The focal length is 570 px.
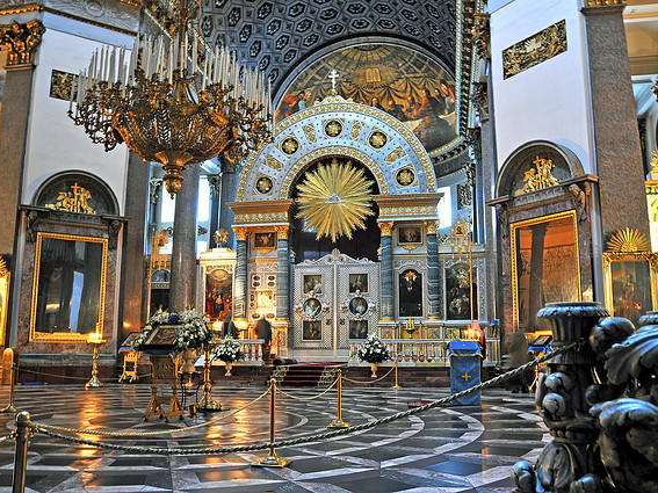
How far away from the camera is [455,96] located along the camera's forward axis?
25.9m

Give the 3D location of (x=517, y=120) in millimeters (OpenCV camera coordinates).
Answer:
(4092, -2753, 12234)

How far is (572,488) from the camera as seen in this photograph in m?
2.31

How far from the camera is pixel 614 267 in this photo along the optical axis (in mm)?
10084

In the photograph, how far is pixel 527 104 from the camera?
39.4ft

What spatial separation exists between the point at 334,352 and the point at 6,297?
10.6 meters

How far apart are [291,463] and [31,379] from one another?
38.1ft

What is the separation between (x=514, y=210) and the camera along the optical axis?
12034 millimetres

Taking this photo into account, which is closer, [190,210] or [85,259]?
[85,259]

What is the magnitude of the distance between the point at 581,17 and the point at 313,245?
1305 centimetres

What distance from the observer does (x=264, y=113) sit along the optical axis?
10.6m

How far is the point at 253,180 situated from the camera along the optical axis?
2187 centimetres

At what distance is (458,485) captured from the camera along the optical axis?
156 inches

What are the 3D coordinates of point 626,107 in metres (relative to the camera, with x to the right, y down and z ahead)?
(5.68, -2.66, 10.70)

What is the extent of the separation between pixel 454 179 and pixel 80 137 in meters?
17.7

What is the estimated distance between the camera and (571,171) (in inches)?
421

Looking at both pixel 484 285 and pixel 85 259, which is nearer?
pixel 85 259

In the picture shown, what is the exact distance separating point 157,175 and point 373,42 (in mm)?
12456

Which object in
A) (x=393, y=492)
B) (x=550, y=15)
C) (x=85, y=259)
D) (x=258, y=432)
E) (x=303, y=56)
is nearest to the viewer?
(x=393, y=492)

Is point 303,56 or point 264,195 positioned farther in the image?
point 303,56

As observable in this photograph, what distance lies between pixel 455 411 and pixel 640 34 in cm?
1163

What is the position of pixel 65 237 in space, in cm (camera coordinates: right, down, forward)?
(-693, -25, 1508)

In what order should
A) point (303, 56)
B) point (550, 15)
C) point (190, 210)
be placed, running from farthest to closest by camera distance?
point (303, 56), point (190, 210), point (550, 15)
